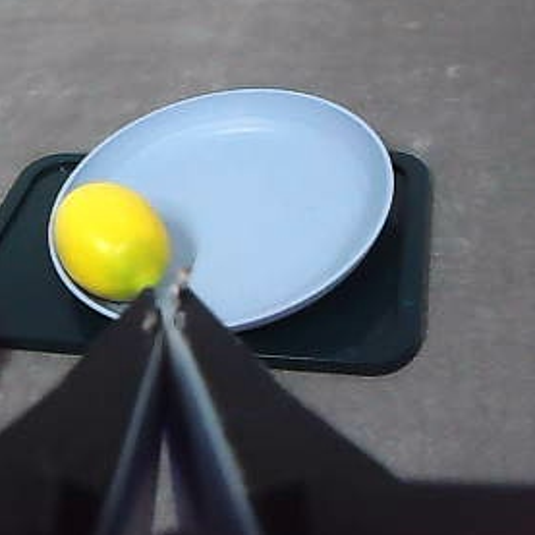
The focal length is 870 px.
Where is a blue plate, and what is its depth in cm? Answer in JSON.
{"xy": [286, 188], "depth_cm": 51.8}
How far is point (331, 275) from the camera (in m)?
0.432
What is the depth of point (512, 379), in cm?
39.7
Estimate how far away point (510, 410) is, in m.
0.385
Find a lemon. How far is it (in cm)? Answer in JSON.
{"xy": [111, 238], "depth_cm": 45.2}
